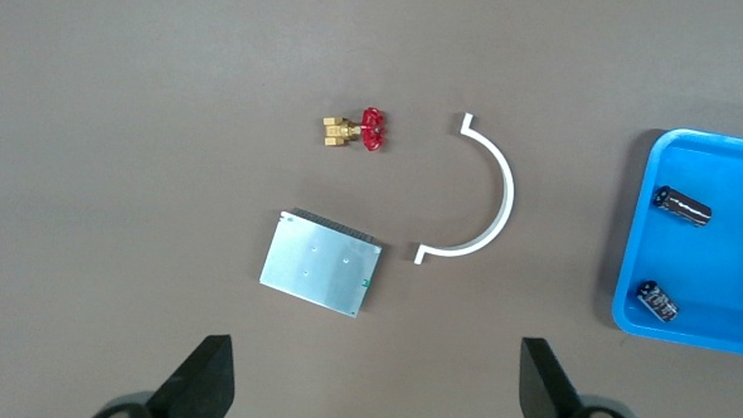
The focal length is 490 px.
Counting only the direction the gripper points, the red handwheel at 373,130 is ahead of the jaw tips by 421 mm.
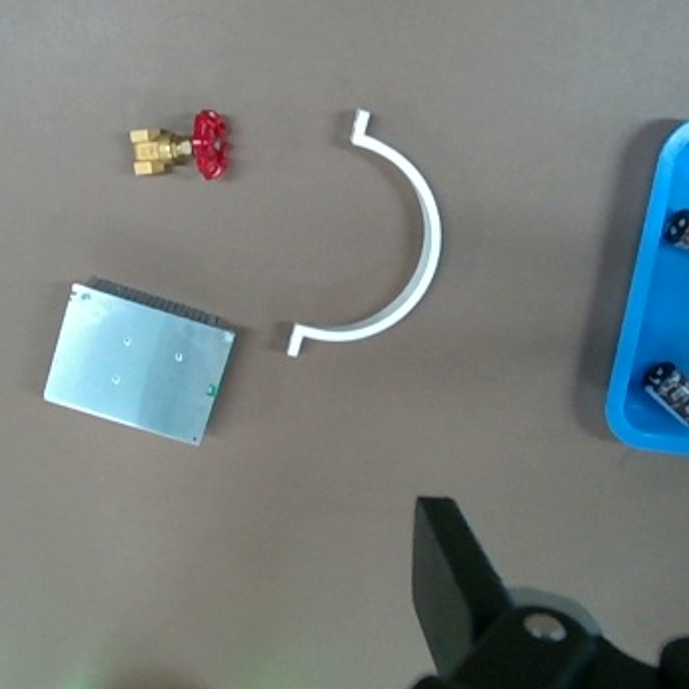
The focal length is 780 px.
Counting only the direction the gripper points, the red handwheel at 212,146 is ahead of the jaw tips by 414 mm.
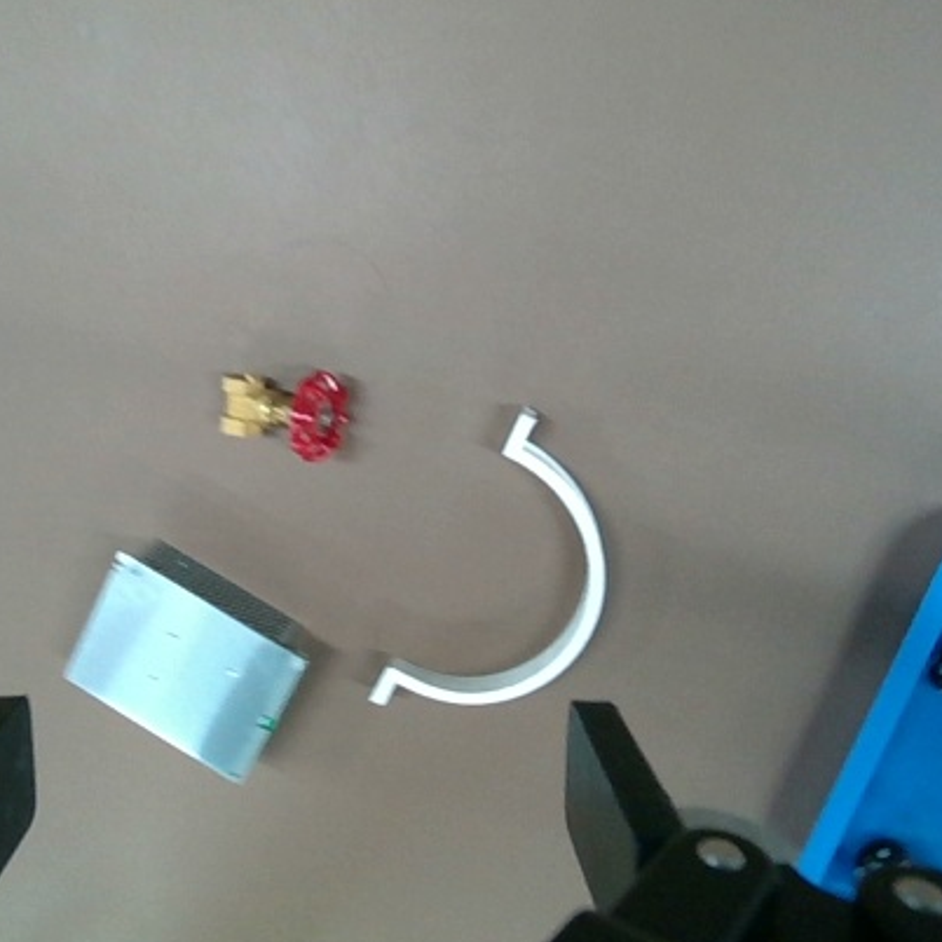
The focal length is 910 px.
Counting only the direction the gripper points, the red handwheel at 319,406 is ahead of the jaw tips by 346 mm.
